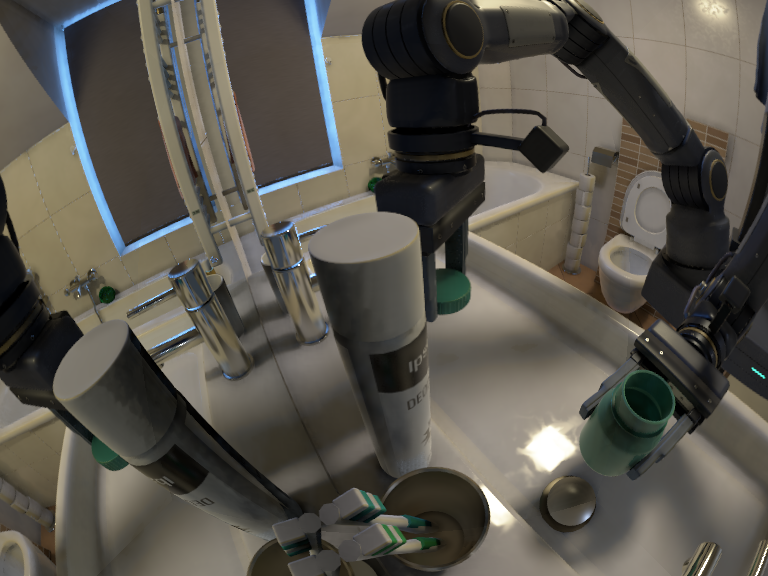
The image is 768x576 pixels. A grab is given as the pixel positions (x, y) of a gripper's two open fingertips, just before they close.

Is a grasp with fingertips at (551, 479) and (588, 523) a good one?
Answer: Yes

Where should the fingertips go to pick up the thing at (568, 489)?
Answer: [[551, 477], [588, 528]]

